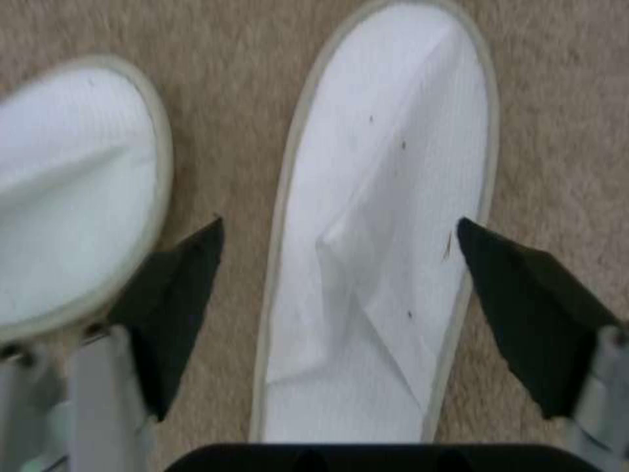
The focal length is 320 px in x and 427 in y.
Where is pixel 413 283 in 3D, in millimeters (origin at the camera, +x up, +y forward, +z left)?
(-18, 165, -51)

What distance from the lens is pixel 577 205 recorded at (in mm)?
161

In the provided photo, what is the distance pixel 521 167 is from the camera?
166 millimetres

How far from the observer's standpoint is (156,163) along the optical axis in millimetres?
172

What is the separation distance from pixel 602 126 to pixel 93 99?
0.269 meters

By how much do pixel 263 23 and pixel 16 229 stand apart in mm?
159

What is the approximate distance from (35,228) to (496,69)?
0.258 meters

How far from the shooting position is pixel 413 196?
168mm

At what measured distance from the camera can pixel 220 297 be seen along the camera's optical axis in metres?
0.169

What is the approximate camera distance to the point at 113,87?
16.9 centimetres

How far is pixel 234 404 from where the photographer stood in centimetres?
16.2

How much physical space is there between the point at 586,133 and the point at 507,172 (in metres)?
0.044

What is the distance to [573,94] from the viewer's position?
0.168 m

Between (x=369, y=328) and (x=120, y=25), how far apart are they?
0.661ft

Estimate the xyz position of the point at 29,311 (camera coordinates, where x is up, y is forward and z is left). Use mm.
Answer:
(-30, 170, 153)

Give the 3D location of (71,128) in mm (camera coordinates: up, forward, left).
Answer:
(44, 167, 129)

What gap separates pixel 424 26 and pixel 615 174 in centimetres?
11.3

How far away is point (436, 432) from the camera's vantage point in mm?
158
